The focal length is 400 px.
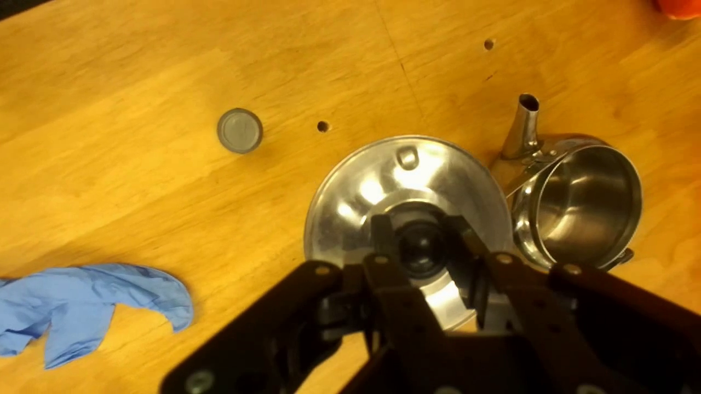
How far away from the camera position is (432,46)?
332 mm

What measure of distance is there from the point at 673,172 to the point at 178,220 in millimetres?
479

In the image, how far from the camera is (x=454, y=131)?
34.8 cm

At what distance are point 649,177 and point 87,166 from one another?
505 millimetres

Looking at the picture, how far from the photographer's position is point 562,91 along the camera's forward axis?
369 mm

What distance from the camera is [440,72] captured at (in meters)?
0.337

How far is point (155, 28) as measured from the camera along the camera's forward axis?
283 mm

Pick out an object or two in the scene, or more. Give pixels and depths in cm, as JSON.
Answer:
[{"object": "kettle", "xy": [526, 208], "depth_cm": 29.6}]

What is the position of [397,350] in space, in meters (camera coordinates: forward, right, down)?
(0.081, 0.009, 0.031)

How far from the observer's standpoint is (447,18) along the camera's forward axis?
332mm

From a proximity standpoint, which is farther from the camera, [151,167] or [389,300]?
[151,167]

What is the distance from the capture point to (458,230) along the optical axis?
0.155 meters

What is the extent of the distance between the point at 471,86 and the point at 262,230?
215 mm

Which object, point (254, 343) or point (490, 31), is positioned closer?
point (254, 343)

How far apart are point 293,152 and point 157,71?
111 millimetres

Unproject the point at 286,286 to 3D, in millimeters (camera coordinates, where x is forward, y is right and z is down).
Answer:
(112, -18, 24)

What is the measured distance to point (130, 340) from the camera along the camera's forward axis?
308mm
